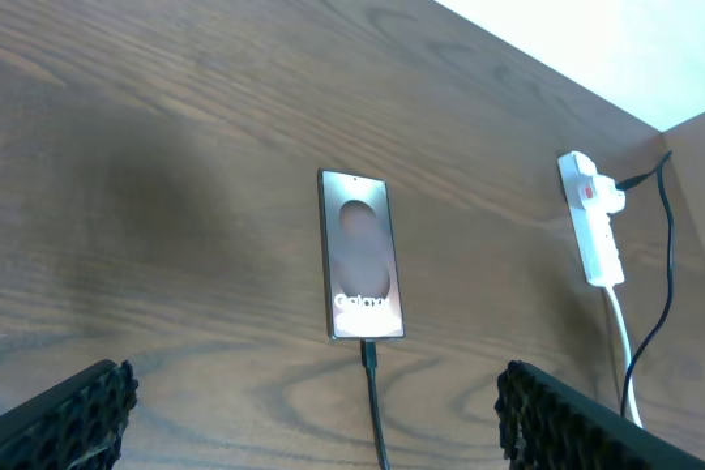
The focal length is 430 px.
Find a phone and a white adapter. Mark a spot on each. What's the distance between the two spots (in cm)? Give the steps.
Phone: pixel (355, 217), depth ≈ 41.2 cm
White adapter: pixel (595, 200), depth ≈ 58.6 cm
Offset in the image plane ≈ 35.3 cm
Depth offset = 58.6 - 41.2 = 17.4 cm
Total distance = sqrt(offset in the image plane^2 + depth offset^2) = sqrt(35.3^2 + 17.4^2) = 39.4 cm
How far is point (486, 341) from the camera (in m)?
0.453
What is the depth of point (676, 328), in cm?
67.1
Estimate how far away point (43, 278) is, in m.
0.274
